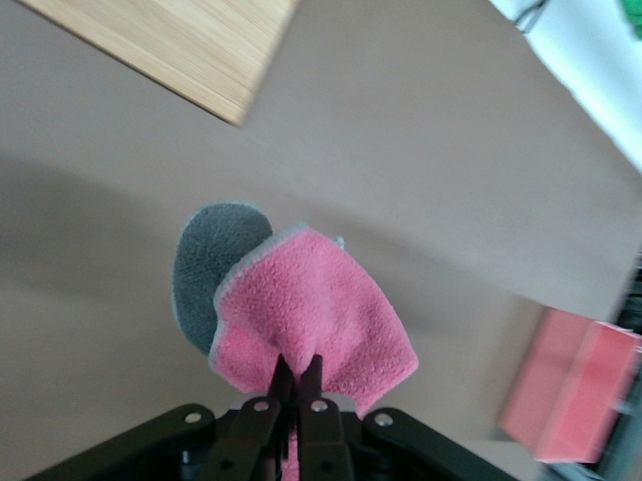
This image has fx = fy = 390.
Q: Distance, the spot at pixel (214, 404) to the spot at pixel (627, 165)?
A) 98.9cm B) 53.4cm
A: A) 98.9cm
Q: Estimate the camera's range to the spot at pixel (311, 344).
A) 27.7cm B) 98.0cm C) 52.1cm D) 14.7cm
A: D) 14.7cm
Q: Depth to the spot at pixel (30, 341), please.
A) 40.2cm B) 13.6cm C) 23.4cm
A: A) 40.2cm
Q: Estimate the camera's range to the spot at pixel (572, 403).
A) 88.8cm B) 855.3cm C) 402.0cm D) 189.0cm
A: A) 88.8cm
Q: Who's closer to the camera, the spot at pixel (627, 165) or the spot at pixel (125, 238)?
A) the spot at pixel (125, 238) B) the spot at pixel (627, 165)
A: A) the spot at pixel (125, 238)
Q: Distance between the spot at pixel (30, 341) and the spot at pixel (311, 344) please
A) 40.0cm B) 59.4cm
A: A) 40.0cm
Q: Camera-to-spot at pixel (214, 404) range?
A) 82.1cm B) 51.0cm
A: B) 51.0cm
